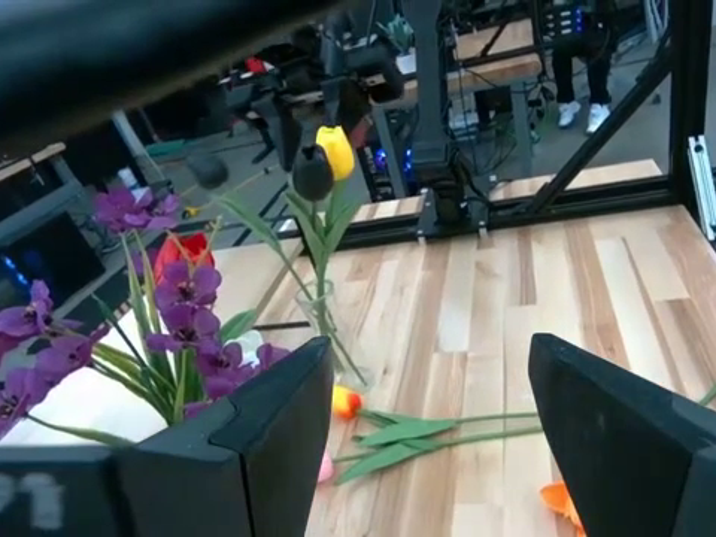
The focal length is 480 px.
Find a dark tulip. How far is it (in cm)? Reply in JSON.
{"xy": [313, 178], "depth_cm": 37.5}
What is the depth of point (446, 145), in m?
0.747
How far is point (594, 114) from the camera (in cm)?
304.6
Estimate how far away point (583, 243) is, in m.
0.720
